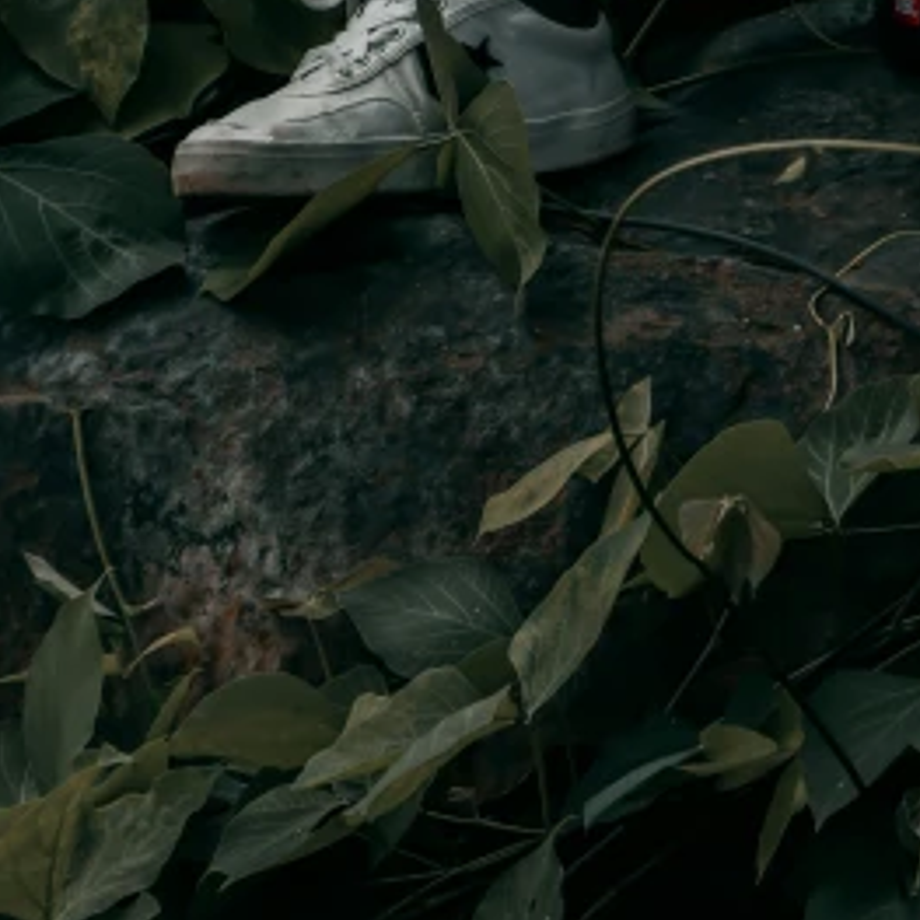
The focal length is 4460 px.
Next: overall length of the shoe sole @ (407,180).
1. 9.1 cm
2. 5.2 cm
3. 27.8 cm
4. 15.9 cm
3.
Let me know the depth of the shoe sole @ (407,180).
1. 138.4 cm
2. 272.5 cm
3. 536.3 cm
2.
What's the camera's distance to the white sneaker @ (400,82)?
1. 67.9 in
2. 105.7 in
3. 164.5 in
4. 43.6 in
2.
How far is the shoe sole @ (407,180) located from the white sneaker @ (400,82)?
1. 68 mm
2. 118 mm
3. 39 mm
1.
